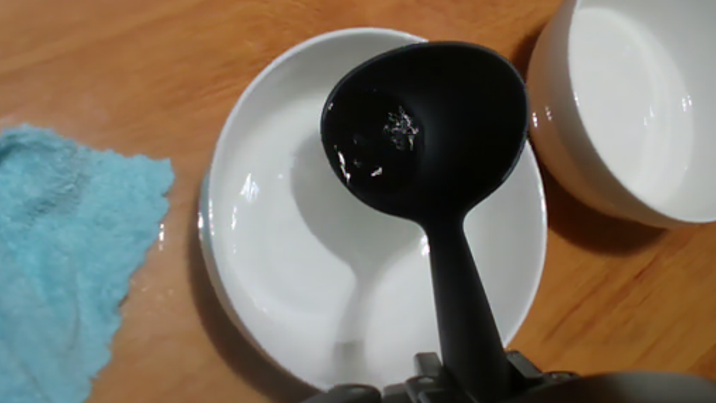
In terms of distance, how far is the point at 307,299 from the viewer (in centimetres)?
35.8

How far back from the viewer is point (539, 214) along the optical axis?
0.342 m

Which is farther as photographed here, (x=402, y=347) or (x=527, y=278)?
(x=402, y=347)

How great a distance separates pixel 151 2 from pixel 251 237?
146 millimetres

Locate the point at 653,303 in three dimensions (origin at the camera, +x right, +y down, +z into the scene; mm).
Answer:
(222, 77, 479)

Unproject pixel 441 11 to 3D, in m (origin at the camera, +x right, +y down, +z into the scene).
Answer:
(0.058, -0.131, 0.446)

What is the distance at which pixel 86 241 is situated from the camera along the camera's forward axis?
32.5 cm

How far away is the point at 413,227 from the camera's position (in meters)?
0.394

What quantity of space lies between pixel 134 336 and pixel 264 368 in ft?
0.235

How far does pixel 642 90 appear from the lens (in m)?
0.485

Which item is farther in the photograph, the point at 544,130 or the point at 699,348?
the point at 699,348

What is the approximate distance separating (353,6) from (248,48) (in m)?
0.079

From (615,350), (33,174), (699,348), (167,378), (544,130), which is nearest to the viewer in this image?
(33,174)

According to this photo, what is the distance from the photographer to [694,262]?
0.503 meters

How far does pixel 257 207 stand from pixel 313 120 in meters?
0.059

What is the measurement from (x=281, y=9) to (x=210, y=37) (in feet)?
0.163

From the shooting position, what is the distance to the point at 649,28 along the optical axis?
481 millimetres

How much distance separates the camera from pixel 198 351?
1.118 feet

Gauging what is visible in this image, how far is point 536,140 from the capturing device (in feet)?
1.371

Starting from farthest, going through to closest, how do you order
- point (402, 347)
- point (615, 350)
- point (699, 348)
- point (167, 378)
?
point (699, 348) > point (615, 350) > point (402, 347) > point (167, 378)

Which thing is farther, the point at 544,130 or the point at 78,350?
the point at 544,130

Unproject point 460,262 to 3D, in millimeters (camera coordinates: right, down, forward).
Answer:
(31, 18, 190)

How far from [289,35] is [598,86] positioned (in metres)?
0.231
